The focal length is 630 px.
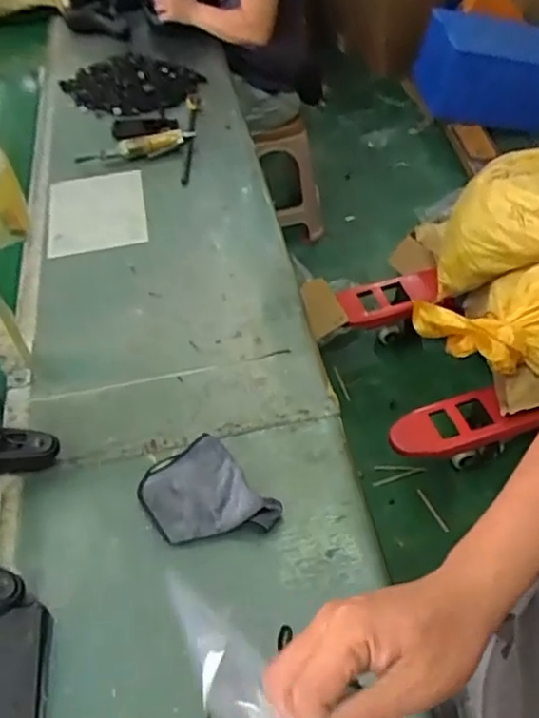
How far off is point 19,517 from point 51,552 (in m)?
0.078

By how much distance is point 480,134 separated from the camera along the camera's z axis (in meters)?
2.573

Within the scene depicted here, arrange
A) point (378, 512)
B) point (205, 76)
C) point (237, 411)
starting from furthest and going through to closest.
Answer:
point (205, 76), point (378, 512), point (237, 411)

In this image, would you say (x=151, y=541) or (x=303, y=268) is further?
(x=303, y=268)

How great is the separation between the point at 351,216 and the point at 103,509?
1823mm

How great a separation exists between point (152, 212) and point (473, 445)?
3.078 ft

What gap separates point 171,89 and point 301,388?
1069 millimetres

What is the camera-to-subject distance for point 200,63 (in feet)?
6.145

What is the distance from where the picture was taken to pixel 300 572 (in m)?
0.818

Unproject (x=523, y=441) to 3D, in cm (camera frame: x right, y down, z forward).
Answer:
(69.0, 22.4, 166.0)

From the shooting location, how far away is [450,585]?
1.169 feet

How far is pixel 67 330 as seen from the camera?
1.156 m

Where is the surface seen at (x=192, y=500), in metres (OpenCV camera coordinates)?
(-0.107, 0.199, 0.880)

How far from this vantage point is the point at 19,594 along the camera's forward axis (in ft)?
2.643

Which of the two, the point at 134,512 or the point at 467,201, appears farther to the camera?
the point at 467,201

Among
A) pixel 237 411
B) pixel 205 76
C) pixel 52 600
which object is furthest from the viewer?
pixel 205 76

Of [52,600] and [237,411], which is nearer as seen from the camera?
[52,600]

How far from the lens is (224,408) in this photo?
1.016 metres

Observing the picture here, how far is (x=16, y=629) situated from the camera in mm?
787

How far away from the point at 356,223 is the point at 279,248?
4.016 ft

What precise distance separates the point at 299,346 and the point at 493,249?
2.304 ft

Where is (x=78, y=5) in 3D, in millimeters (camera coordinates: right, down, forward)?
(-544, -1012, 2001)

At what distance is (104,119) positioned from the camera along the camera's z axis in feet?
5.535
